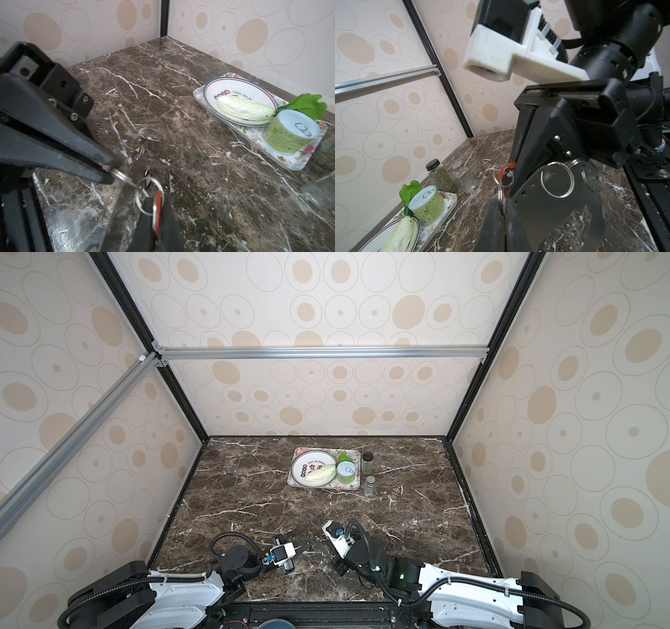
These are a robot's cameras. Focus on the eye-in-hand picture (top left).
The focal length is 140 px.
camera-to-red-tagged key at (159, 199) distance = 3.3 inches
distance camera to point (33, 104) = 3.0 inches
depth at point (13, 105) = 3.0 inches
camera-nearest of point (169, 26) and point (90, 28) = point (90, 28)
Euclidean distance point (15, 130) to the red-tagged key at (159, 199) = 3.7 inches
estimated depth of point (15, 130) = 3.0 inches
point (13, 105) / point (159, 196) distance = 3.9 inches
